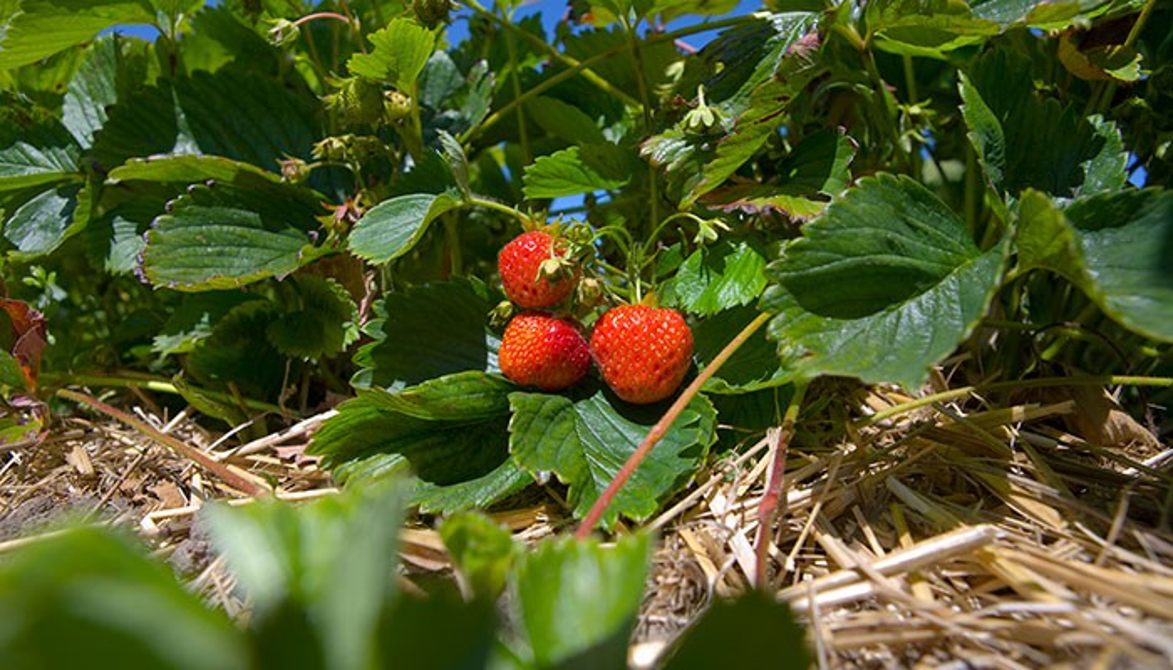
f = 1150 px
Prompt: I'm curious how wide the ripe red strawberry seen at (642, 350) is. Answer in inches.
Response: 1.3 inches, roughly.

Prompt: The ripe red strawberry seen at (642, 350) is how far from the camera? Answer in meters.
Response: Roughly 0.380 meters from the viewpoint.

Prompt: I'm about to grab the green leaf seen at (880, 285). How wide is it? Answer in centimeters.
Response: That'd be about 6.2 centimeters.

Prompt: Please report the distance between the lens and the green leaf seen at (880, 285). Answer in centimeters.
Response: I'd say 35.3 centimeters.

